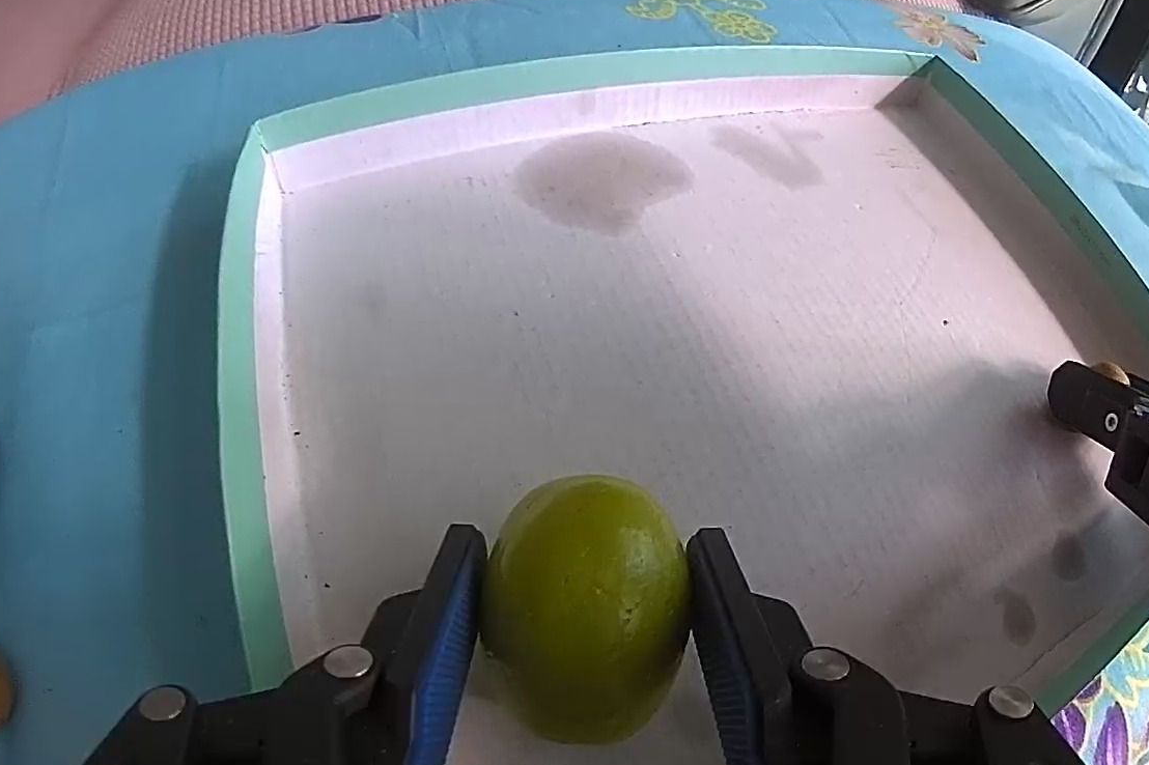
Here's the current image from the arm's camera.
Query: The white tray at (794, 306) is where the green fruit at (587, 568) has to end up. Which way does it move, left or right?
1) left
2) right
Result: 2
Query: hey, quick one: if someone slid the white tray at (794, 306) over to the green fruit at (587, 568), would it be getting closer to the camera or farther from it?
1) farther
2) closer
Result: 2
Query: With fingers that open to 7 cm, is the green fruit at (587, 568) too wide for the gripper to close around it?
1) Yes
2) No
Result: 2
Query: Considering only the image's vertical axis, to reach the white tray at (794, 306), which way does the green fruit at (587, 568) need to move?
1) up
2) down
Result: 1
